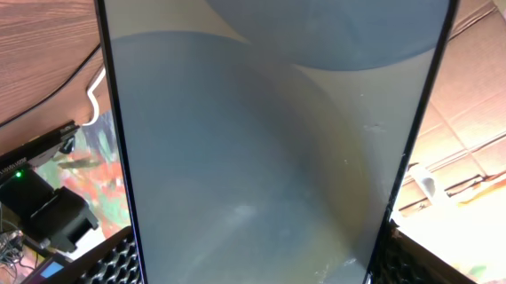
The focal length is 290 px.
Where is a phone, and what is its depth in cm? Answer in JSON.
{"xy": [272, 71], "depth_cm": 6.4}
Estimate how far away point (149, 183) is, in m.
0.075
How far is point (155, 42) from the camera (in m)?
0.062
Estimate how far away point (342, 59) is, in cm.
6.2
